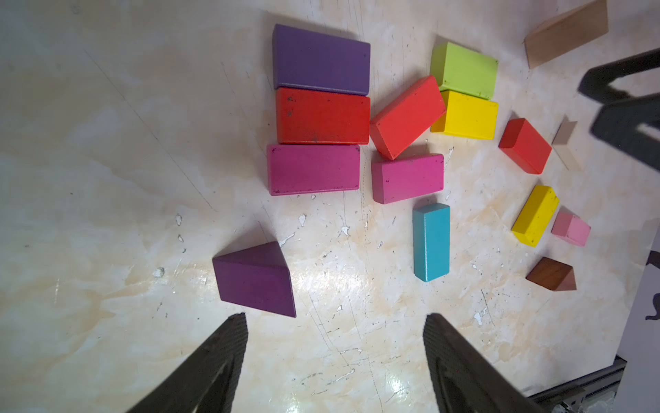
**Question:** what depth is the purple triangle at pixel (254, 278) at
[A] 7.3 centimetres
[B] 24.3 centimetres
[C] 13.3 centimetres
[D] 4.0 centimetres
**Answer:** C

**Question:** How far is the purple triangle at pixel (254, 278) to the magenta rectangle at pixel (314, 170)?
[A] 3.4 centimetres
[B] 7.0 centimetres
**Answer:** B

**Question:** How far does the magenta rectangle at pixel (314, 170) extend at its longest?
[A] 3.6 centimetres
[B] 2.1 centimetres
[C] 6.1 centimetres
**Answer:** C

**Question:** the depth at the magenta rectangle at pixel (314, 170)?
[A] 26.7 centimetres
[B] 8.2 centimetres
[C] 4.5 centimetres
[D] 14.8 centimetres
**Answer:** D

